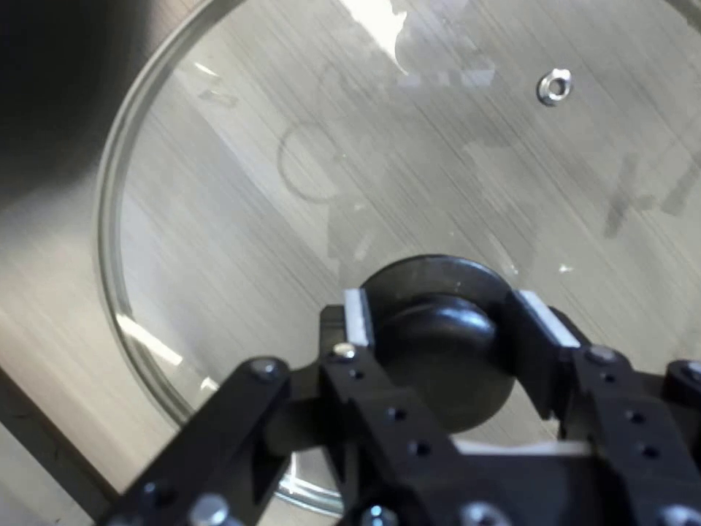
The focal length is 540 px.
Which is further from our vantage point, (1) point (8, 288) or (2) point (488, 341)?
(1) point (8, 288)

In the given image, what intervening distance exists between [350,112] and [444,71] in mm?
47

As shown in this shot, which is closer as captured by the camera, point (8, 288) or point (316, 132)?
point (316, 132)

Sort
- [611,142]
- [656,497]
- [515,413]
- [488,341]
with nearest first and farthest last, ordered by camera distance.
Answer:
[656,497] → [488,341] → [611,142] → [515,413]

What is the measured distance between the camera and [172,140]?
0.912 ft

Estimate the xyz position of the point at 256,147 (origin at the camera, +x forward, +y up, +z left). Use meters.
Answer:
(0.275, 0.059, 0.048)

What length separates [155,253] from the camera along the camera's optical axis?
30.2 cm

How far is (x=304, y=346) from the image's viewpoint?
0.308m

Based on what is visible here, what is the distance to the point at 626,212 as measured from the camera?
0.796ft

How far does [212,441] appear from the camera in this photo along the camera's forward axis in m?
0.094

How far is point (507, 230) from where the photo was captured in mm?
258

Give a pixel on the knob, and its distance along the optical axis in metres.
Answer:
(447, 364), 0.155 metres

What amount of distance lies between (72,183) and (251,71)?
0.125 m

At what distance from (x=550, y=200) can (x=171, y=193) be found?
0.193 meters

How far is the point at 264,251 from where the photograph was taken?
0.294 m

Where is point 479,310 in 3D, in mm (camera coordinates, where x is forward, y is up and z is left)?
(160, -14, -38)

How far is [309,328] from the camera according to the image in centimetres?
30.3

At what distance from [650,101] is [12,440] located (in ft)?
1.232
